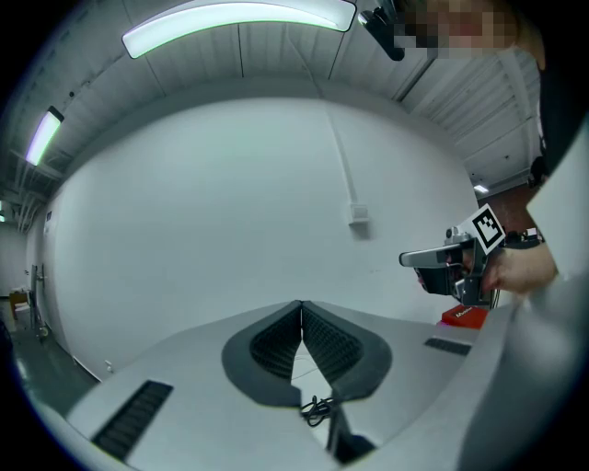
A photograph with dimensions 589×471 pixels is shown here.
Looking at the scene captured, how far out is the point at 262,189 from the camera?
1.881 ft

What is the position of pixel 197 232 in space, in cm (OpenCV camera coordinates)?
(-41.5, -0.9, 50.8)

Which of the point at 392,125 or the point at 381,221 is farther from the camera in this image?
the point at 392,125

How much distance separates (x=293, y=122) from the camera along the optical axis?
66.1cm

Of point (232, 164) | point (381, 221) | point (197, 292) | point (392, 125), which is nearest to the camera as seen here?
point (197, 292)

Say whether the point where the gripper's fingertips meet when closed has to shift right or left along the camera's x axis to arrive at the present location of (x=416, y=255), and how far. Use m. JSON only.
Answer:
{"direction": "right", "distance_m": 0.186}

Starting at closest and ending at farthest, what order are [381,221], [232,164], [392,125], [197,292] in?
[197,292], [232,164], [381,221], [392,125]

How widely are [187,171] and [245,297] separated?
64.9 cm

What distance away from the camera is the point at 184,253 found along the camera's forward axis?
19.13 inches

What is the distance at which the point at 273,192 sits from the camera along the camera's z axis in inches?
22.72

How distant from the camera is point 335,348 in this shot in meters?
0.066

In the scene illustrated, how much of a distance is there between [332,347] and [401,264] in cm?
21.4

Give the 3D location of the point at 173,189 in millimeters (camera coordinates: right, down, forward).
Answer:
(-589, -213, 518)

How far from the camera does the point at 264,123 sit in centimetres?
63.7

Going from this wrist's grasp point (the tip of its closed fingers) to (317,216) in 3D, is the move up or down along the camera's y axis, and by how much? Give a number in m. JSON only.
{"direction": "up", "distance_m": 0.130}

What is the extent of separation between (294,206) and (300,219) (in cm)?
6.1

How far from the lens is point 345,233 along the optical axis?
592mm

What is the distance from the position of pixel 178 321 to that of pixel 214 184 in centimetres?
63.1

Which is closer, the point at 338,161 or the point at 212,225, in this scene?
the point at 212,225

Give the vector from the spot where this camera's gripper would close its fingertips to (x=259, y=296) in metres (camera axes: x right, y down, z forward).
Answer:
(-0.151, 0.189, 0.392)

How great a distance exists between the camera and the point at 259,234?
1.777 ft

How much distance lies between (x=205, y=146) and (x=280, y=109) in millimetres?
487

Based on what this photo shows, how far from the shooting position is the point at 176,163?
21.18 inches

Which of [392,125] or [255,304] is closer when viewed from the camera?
[255,304]

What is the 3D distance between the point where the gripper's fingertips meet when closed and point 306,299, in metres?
0.462

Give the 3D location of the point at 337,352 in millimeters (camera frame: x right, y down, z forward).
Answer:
(23, 68, 64)

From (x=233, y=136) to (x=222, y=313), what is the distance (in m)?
0.838
